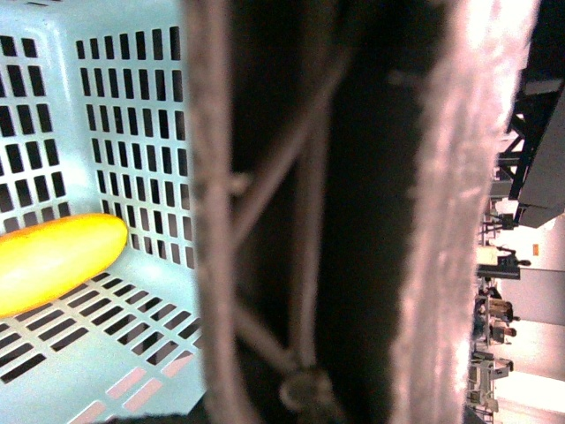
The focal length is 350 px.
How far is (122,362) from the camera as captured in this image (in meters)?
0.244

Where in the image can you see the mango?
[57, 260]

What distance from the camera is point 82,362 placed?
0.240 meters

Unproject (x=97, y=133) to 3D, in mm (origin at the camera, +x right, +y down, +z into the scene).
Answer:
(-153, -69, 291)

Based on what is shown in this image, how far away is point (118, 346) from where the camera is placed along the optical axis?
0.845 feet

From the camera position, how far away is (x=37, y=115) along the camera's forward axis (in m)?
0.264

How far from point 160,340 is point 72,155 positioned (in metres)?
0.168

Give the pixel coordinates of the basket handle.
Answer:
[291,222]

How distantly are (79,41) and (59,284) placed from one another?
0.185 metres

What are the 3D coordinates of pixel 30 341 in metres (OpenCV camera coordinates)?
(-0.179, 0.089, 0.249)

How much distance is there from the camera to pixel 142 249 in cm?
31.0

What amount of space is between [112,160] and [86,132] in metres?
0.030

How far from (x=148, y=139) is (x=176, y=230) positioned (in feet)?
0.248

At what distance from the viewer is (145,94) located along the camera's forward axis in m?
0.268

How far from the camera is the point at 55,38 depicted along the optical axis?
0.261m

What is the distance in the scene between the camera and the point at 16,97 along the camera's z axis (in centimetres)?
25.2
